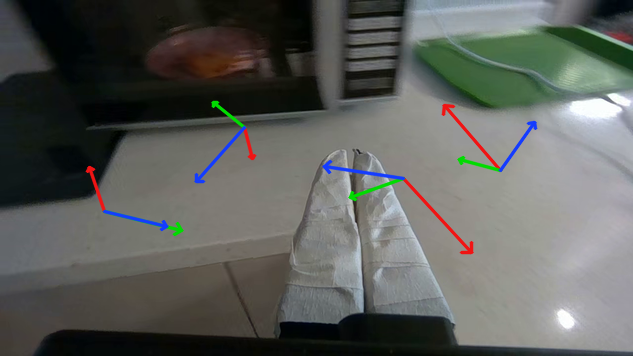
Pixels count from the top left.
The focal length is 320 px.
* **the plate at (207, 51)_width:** 6.7 centimeters.
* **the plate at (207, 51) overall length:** 15.9 centimeters.
